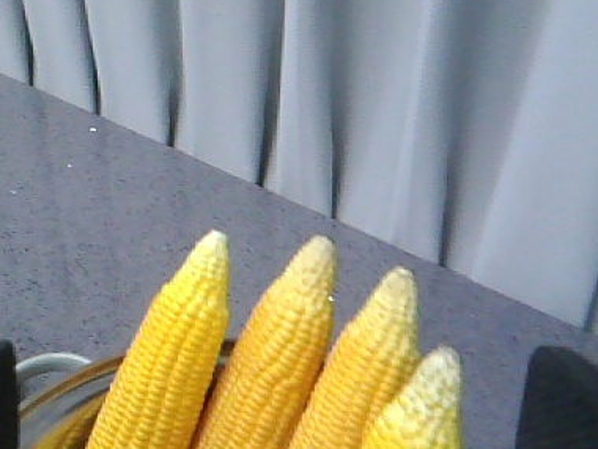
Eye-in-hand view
Operator: Based on this photo, what's the distance between the point at (521, 438) and the point at (131, 158)?
A: 0.196 m
B: 1.543 m
C: 0.390 m
D: 0.776 m
Robot: D
Operator: Depth to the point at (532, 178), please.
A: 1.303 m
B: 0.621 m
C: 0.296 m
Robot: B
Operator: Quick one: depth of the point at (339, 448)?
A: 0.357 m
B: 0.589 m
Robot: A
Operator: how much behind the point at (447, 249) is the point at (131, 158)
A: 0.035 m
B: 0.070 m
C: 0.141 m
Robot: C
Operator: What's the distance from my viewpoint to the point at (521, 438)?
A: 0.122 m
B: 0.058 m
Robot: A
Operator: distance from the point at (419, 226) to the point at (447, 249)?
A: 0.003 m
B: 0.007 m
C: 0.015 m
D: 0.034 m
Robot: D
Operator: Guess how far the point at (419, 226) is from the lens.
A: 1.478 m
B: 0.716 m
C: 3.055 m
Robot: B
